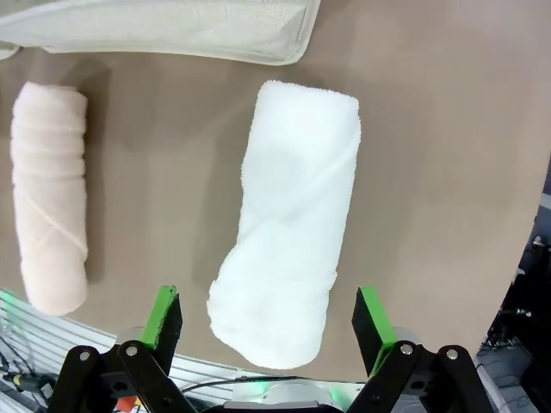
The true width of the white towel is 2.9 inches.
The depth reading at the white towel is 7.7 inches.
